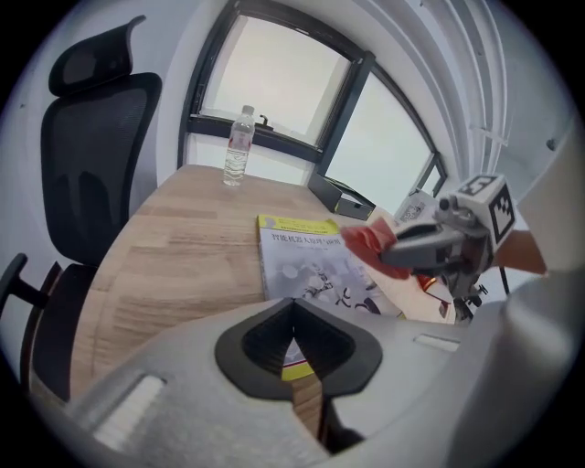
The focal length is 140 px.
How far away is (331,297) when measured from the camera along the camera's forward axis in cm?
17.2

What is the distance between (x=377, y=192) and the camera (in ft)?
4.48

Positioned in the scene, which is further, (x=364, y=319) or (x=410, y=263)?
(x=410, y=263)

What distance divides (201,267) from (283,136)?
34.90 inches

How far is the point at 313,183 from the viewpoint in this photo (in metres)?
0.62

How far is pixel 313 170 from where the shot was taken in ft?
3.21

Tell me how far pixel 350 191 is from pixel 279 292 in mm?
620

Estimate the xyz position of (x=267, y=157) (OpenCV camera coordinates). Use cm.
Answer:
(-16.4, -48.8, 83.4)

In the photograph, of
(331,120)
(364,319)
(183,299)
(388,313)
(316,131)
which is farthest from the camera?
(316,131)

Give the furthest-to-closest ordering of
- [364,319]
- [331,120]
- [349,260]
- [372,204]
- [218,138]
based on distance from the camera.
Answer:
1. [331,120]
2. [218,138]
3. [372,204]
4. [349,260]
5. [364,319]

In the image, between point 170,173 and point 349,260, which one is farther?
point 170,173

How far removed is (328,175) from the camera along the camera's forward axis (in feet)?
3.41

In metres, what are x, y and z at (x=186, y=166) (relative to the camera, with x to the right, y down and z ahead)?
(-0.391, -0.239, 0.405)

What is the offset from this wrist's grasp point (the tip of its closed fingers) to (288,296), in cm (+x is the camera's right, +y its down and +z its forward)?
(-1.3, 2.4, 4.5)

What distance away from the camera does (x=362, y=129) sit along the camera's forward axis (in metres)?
0.88

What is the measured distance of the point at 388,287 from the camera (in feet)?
0.82

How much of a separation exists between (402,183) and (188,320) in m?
2.13

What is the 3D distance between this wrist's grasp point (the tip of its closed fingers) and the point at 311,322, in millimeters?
33

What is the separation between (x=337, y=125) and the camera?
30.04 inches

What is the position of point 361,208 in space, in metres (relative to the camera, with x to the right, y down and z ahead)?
(0.271, -0.090, 0.505)

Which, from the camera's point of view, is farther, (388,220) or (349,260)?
(388,220)

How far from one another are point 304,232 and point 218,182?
1.012ft

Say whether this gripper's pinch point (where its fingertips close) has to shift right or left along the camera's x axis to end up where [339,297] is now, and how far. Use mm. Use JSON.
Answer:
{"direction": "right", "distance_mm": 58}

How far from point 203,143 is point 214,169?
41.9cm

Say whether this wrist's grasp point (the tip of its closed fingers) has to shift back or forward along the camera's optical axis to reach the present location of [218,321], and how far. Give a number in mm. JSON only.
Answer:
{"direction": "back", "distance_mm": 47}

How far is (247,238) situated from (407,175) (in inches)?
80.75

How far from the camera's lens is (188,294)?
0.13 meters
